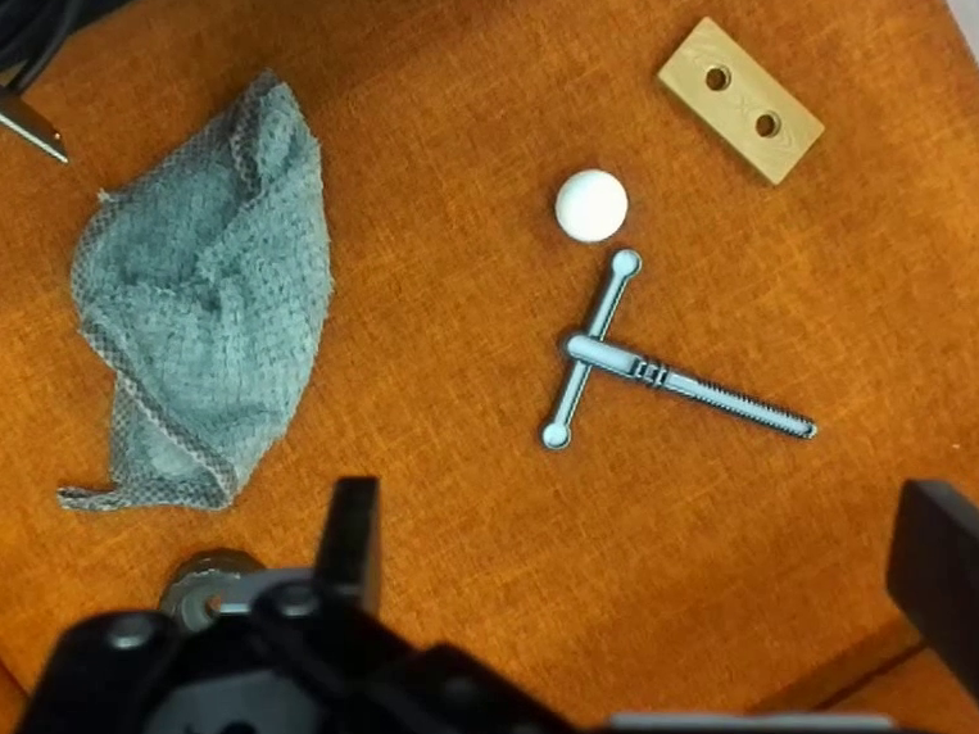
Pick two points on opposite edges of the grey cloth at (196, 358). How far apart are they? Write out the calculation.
Real size: about 20.5 cm
Edges: (188, 507), (210, 121)
Size in pixels = sqrt((210 - 188)^2 + (507 - 121)^2) = 387 px
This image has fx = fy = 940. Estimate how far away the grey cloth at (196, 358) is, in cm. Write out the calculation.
Depth = focal length * real size / size in pixels = 940 * 20.5 / 387 = 49.8 cm
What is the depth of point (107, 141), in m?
0.495
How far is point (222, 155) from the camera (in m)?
0.490
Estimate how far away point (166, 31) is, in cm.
49.3
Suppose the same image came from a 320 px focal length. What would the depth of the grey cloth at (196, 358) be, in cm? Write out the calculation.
Depth = focal length * real size / size in pixels = 320 * 20.5 / 387 = 17.0 cm
